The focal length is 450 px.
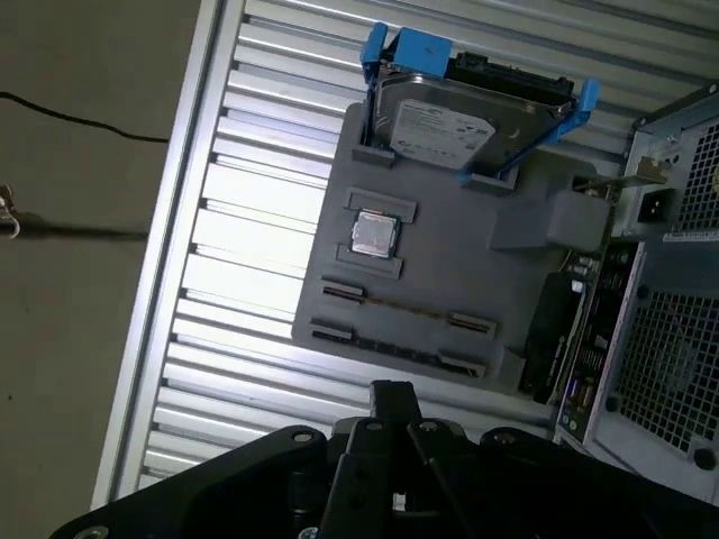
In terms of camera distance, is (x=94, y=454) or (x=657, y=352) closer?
(x=657, y=352)

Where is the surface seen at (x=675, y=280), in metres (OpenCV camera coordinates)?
(0.200, 0.003, 0.279)

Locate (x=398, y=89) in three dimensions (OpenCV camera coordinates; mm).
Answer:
(20, -99, 237)

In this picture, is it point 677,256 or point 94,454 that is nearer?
point 677,256

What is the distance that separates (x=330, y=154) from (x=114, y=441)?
12.14 inches

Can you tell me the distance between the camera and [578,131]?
1.224 ft

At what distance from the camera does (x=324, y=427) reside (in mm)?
384

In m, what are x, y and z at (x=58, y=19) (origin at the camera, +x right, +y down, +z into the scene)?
(-0.782, -0.662, 1.140)

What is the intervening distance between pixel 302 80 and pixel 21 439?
1316mm

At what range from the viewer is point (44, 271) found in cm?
114.1

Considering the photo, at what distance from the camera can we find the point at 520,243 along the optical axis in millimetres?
297

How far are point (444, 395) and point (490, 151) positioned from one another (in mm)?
207

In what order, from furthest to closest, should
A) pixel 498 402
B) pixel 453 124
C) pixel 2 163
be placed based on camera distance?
pixel 2 163, pixel 498 402, pixel 453 124

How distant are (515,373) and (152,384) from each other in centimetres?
30.3

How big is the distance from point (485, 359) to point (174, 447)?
0.914ft

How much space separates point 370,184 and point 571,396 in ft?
0.784

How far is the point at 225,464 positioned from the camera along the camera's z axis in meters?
0.100

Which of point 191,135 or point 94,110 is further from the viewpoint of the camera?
point 94,110

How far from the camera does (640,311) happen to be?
304mm

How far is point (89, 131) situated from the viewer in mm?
1140

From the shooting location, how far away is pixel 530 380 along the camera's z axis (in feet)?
1.060

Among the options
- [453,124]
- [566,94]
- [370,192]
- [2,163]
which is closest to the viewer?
[566,94]

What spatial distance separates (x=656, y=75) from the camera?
1.216 ft
